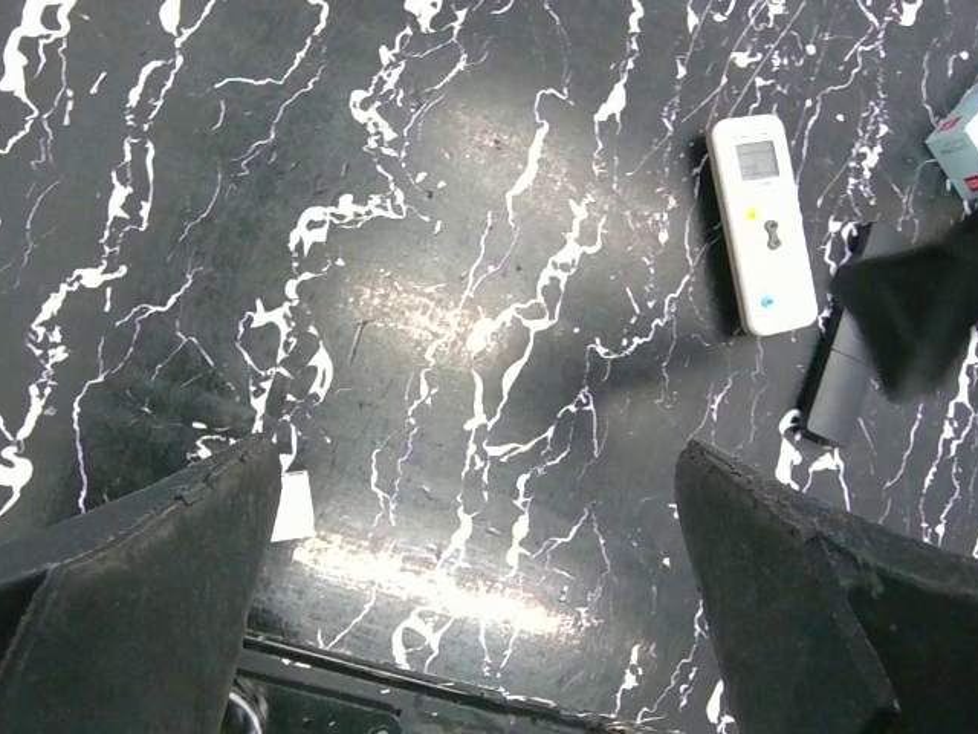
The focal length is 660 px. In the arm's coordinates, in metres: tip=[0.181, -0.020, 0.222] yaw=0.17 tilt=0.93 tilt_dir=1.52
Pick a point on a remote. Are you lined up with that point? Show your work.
Remote: pixel (757, 190)
Spot straight below the gripper: (367, 416)
Error right in the image ~ 0.226 m
Error up in the image ~ 0.134 m
Image right, in the arm's axes = (cos(yaw), sin(yaw)) = (cos(0.17), sin(0.17)) = (0.986, 0.169)
Image up, in the arm's axes = (-sin(yaw), cos(yaw)) = (-0.169, 0.986)
Move = error right * image right + error up * image up = 0.226 * (0.986, 0.169) + 0.134 * (-0.169, 0.986) = (0.200, 0.170) m
Goal = tip + move = (0.181, -0.020) + (0.200, 0.170) = (0.381, 0.150) m
Length of the move = sqrt(0.200**2 + 0.170**2) = 0.262 m
Lined up (within 0.02 m)? 0.262 >= 0.02, so no
